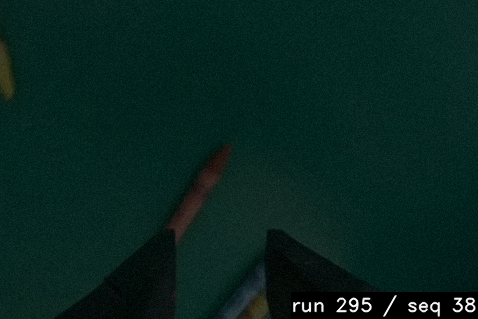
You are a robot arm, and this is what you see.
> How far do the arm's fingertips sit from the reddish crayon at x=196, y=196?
6 cm
